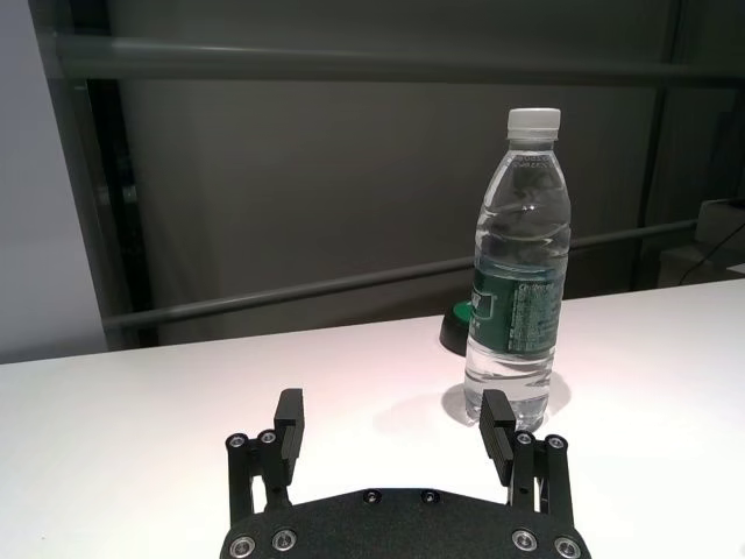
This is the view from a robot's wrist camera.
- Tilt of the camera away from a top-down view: 72°
